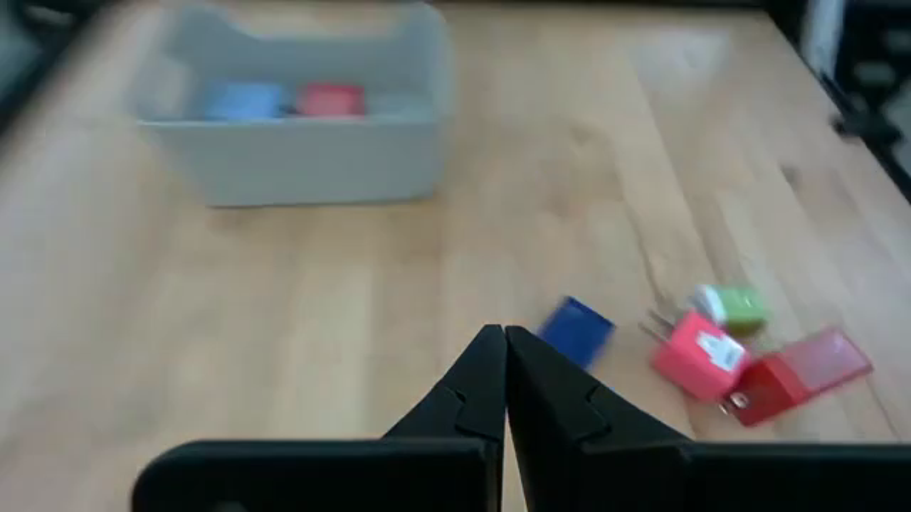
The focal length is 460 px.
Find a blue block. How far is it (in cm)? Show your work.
Position in the image: (577, 330)
Endpoints: (552, 312), (601, 349)
Size in pixels = sqrt((601 - 552)^2 + (349 - 312)^2) = 61 px
Real size: about 3.5 cm
Depth = focal length * real size / size in pixels = 460 * 3.5 / 61 = 26.4 cm
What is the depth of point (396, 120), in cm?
27.2
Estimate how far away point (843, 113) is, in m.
0.418
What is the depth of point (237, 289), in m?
0.298
